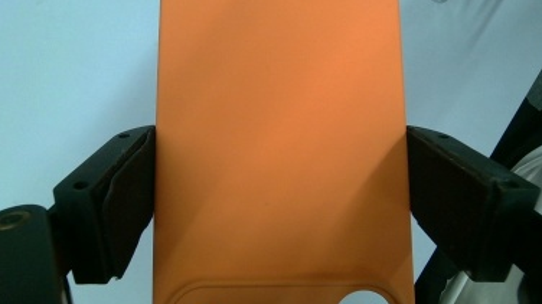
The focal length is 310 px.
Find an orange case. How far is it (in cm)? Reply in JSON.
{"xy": [283, 213], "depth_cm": 8.2}
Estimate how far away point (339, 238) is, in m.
0.084
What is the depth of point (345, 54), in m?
0.087
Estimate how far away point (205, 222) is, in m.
0.082
